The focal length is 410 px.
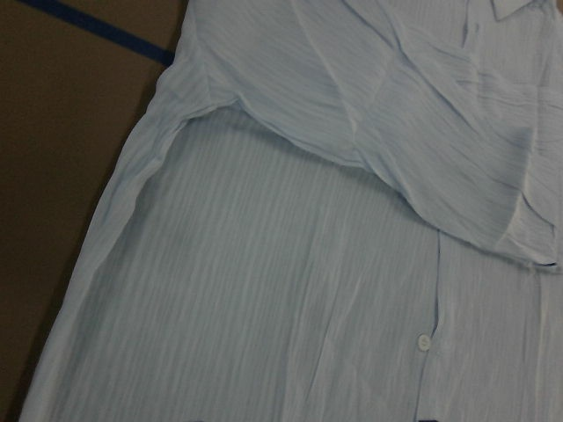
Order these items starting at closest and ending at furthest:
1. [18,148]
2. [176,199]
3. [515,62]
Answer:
[18,148], [176,199], [515,62]

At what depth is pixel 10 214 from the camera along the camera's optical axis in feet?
0.665

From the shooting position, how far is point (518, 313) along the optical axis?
0.377 meters

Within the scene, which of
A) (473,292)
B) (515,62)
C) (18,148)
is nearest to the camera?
(18,148)

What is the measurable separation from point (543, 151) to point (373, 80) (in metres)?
0.225

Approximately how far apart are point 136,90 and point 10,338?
146 millimetres

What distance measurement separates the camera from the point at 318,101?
29.5 centimetres

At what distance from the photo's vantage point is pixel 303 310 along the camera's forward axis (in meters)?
0.273

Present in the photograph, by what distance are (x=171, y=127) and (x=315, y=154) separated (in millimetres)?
101

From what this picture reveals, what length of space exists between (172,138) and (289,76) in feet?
0.319

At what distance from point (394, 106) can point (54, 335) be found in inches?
11.07

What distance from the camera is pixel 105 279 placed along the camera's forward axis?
0.720 feet

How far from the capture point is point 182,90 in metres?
0.250

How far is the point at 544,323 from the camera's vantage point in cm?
39.3

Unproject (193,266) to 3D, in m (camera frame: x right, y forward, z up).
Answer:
(-0.053, 0.242, -0.032)

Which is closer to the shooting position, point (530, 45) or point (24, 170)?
point (24, 170)

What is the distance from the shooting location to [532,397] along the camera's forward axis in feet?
1.224

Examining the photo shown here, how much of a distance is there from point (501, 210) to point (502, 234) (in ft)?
0.072

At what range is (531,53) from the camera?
1.422 feet

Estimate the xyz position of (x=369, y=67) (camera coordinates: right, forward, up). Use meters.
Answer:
(0.069, 0.322, 0.115)

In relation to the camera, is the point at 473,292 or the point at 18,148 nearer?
the point at 18,148

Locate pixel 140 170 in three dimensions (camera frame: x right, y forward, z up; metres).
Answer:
(-0.081, 0.233, 0.024)

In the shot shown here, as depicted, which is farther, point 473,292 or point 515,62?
point 515,62
